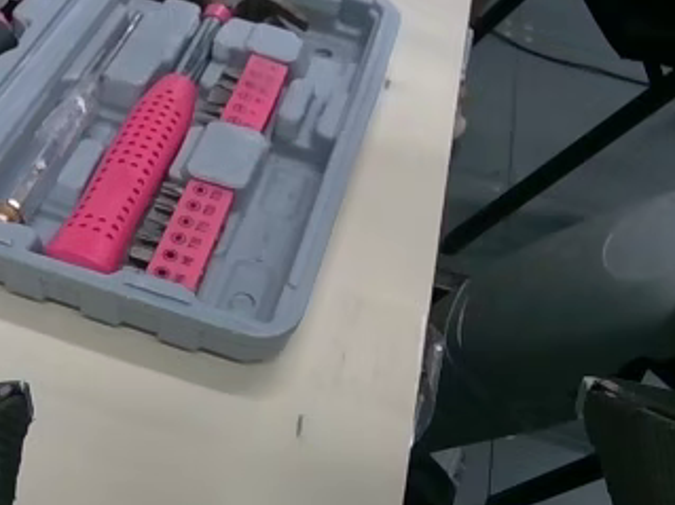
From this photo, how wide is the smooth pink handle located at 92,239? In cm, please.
2.1
